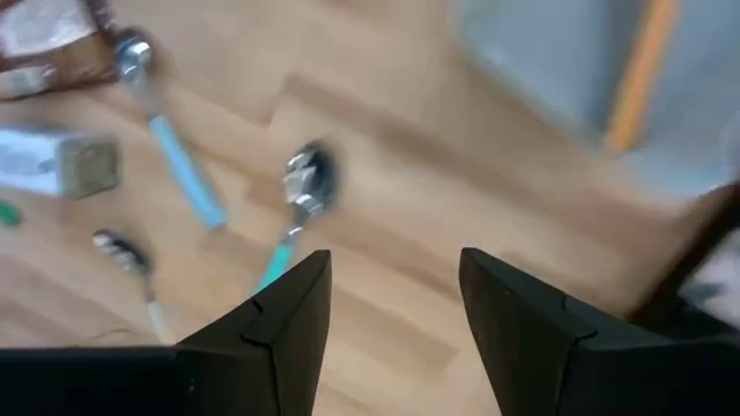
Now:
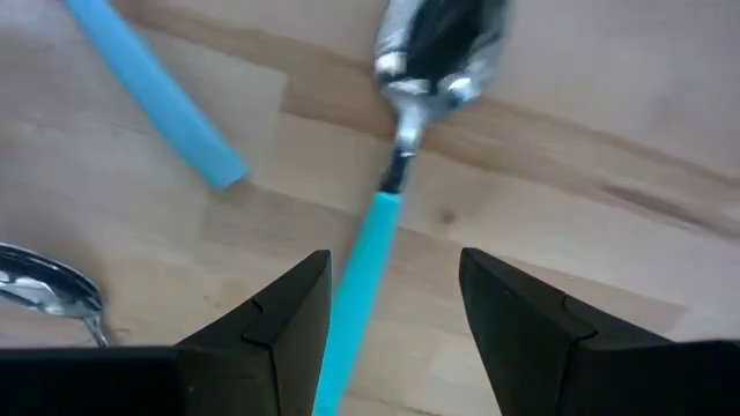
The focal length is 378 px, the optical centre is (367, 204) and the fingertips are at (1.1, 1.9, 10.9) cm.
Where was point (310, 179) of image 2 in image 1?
[253, 230]
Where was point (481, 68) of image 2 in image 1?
[324, 193]
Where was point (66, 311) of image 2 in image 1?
[134, 269]
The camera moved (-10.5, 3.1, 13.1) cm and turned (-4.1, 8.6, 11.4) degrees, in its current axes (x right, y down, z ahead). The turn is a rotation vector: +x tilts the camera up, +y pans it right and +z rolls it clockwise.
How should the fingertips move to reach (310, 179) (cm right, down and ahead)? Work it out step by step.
Match in image 1: (253, 230)
Lens distortion: small
Without the rotation = (253, 230) rotated by (4.1, -8.6, -11.4) degrees = (194, 233)
Parallax in x = 194 − 310 = -116 px
Pixels from centre = 194 − 367 = -173 px
Depth = (focal length × move right − pixels from centre × move ahead) ÷ parallax = (378 × (-10.5) − (-173) × 13.1) ÷ (-116) = (-3969 − (-2266.3)) ÷ (-116) = -1702.7 ÷ (-116) = 14.7 cm
Right of the camera = (x − centre x) × depth ÷ focal length = (310 − 367) × 14.7 ÷ 378 = -2.2 cm
Down from the camera = (y − centre y) × depth ÷ focal length = (179 − 204) × 14.7 ÷ 378 = -1.0 cm
From the fingertips = (right, down, depth) − fingertips = (-2.2, -1.0, 14.7) − (1.1, 1.9, 10.9) = (-3.3, -2.9, 3.8) cm
Between the fingers? no
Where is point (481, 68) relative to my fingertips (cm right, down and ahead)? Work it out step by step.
Match in image 1: (324, 193)
Lens distortion: small
Without the rotation = (324, 193) rotated by (4.1, -8.6, -11.4) degrees = (261, 180)
Parallax in x = 261 − 481 = -220 px
Pixels from centre = 261 − 367 = -106 px
Depth = (focal length × move right − pixels from centre × move ahead) ÷ parallax = (378 × (-10.5) − (-106) × 13.1) ÷ (-220) = (-3969 − (-1388.6)) ÷ (-220) = -2580.4 ÷ (-220) = 11.7 cm
Right of the camera = (x − centre x) × depth ÷ focal length = (481 − 367) × 11.7 ÷ 378 = 3.5 cm
Down from the camera = (y − centre y) × depth ÷ focal length = (68 − 204) × 11.7 ÷ 378 = -4.2 cm
From the fingertips = (right, down, depth) − fingertips = (3.5, -4.2, 11.7) − (1.1, 1.9, 10.9) = (2.4, -6.1, 0.8) cm
Between the fingers? no
